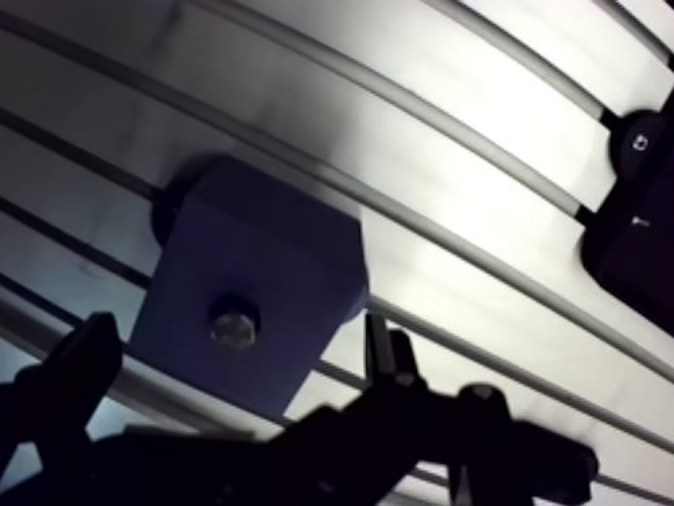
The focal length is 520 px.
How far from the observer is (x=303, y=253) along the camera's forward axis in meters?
0.189

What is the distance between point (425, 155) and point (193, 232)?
11.8cm

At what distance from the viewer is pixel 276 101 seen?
9.16 inches

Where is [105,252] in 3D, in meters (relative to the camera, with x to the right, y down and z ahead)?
(-0.127, -0.001, 0.264)

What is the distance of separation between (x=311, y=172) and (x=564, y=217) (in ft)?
0.438

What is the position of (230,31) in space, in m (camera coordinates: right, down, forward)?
(-0.049, -0.103, 0.219)

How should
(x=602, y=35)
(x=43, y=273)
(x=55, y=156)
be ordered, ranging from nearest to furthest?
(x=602, y=35) < (x=55, y=156) < (x=43, y=273)

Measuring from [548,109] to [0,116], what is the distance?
0.293m

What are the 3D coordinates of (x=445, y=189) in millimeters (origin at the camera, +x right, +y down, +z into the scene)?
(53, -31, 248)

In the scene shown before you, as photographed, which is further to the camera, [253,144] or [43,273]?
[43,273]

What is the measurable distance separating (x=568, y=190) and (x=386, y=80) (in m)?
0.109

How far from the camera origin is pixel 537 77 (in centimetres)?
22.6

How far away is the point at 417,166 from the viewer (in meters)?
0.245

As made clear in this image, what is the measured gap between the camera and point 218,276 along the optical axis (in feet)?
0.627

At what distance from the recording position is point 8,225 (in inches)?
10.20

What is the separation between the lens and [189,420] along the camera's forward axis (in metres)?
0.303

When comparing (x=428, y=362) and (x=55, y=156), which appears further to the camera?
(x=428, y=362)

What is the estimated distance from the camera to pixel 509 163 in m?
0.251

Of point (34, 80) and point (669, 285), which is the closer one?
point (34, 80)

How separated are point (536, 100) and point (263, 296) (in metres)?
0.159

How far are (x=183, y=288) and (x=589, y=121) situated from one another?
208 mm

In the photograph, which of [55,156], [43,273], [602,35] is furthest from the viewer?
[43,273]

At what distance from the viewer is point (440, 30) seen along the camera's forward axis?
219mm
